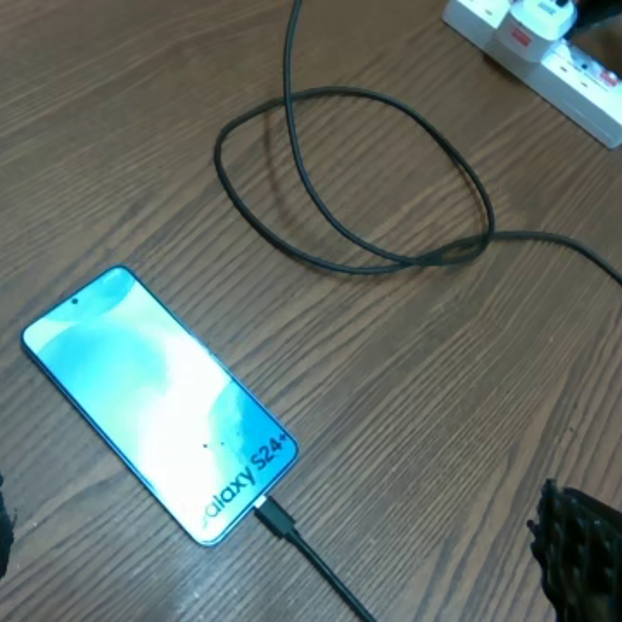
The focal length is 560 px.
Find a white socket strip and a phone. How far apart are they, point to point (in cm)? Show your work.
White socket strip: pixel (600, 102), depth ≈ 48.7 cm
Phone: pixel (209, 450), depth ≈ 30.5 cm
Gap across the image ≈ 41.0 cm
Depth gap = 48.7 − 30.5 = 18.2 cm
Distance = √(gap across the image² + depth gap²) = √(41.0² + 18.2²) = 44.9 cm
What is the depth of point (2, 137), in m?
0.38
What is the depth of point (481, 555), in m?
0.32
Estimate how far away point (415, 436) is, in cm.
34.2
